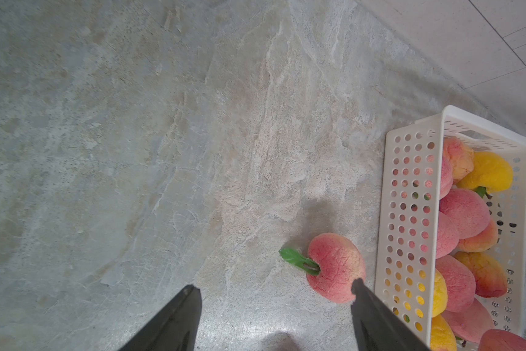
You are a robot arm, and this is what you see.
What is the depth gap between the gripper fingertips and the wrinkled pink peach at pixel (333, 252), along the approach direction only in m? 0.094m.
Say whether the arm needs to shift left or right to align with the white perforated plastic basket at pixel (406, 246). Right.
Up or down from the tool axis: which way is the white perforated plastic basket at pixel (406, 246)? Down.
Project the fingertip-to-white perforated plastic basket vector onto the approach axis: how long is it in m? 0.135m.
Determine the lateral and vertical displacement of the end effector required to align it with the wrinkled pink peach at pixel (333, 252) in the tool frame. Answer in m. Right 0.057m and down 0.077m.
